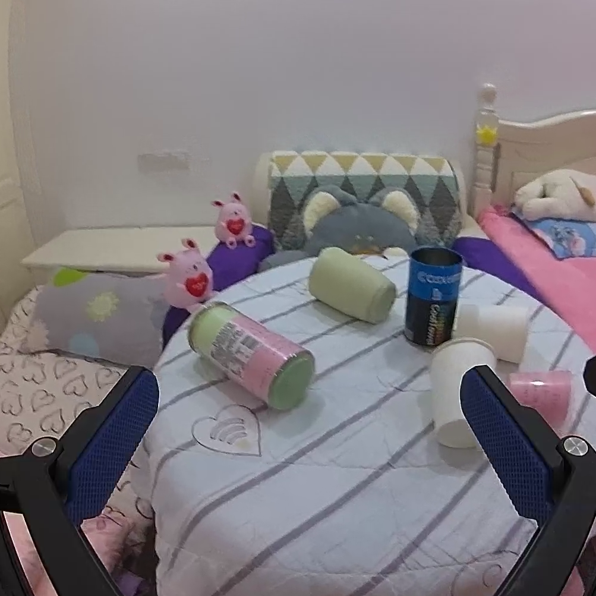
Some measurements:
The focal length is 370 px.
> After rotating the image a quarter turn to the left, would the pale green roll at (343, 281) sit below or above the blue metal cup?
Below.
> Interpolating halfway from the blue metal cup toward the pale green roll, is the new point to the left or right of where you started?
Left.
